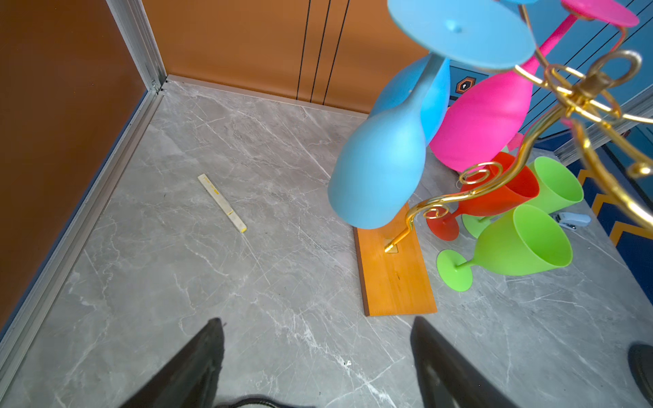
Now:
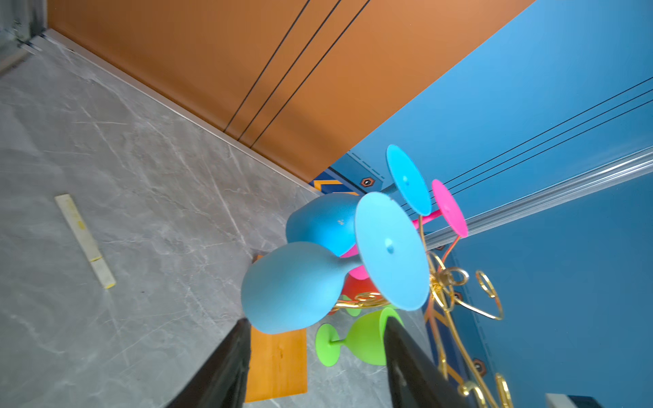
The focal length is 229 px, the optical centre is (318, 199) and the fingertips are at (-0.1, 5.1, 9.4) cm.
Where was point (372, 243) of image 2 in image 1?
[427, 23]
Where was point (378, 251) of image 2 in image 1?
[438, 30]
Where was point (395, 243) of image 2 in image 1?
[463, 24]
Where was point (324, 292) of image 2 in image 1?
[400, 144]
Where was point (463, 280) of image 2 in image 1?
[631, 70]
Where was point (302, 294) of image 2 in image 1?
[379, 162]
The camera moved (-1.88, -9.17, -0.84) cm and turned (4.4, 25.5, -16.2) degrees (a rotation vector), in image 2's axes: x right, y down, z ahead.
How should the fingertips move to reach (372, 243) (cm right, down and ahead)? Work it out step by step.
In image 1: (427, 23)
Lens distortion: small
With the camera's turn undone = (427, 23) rotated by (-4.4, -25.5, 16.2) degrees = (351, 87)
Parallax in y = 87 − 243 = -156 px
Pixels from centre = 87 − 199 = -112 px
Depth = (focal length × move down − pixels from centre × move ahead) ÷ parallax = (229 × (-9.17) − (-112) × (-0.84)) ÷ (-156) = (-2099.93 − 94.08) ÷ (-156) = -2194.01 ÷ (-156) = 14.1 cm
Right of the camera ≈ 3.3 cm
Down from the camera ≈ 2.5 cm
Offset = (right, down, depth) − fingertips = (3.3, 2.5, 14.1) − (-0.1, 5.1, 9.4) = (3.4, -2.6, 4.7) cm
Between the fingers? no
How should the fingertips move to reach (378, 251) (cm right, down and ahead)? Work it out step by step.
In image 1: (438, 30)
Lens distortion: small
With the camera's turn undone = (438, 30) rotated by (-4.4, -25.5, 16.2) degrees = (357, 96)
Parallax in y = 96 − 251 = -155 px
Pixels from centre = 96 − 199 = -103 px
Depth = (focal length × move down − pixels from centre × move ahead) ÷ parallax = (229 × (-9.17) − (-103) × (-0.84)) ÷ (-155) = (-2099.93 − 86.52) ÷ (-155) = -2186.45 ÷ (-155) = 14.1 cm
Right of the camera ≈ 3.7 cm
Down from the camera ≈ 2.9 cm
Offset = (right, down, depth) − fingertips = (3.7, 2.9, 14.1) − (-0.1, 5.1, 9.4) = (3.8, -2.2, 4.7) cm
Between the fingers? no
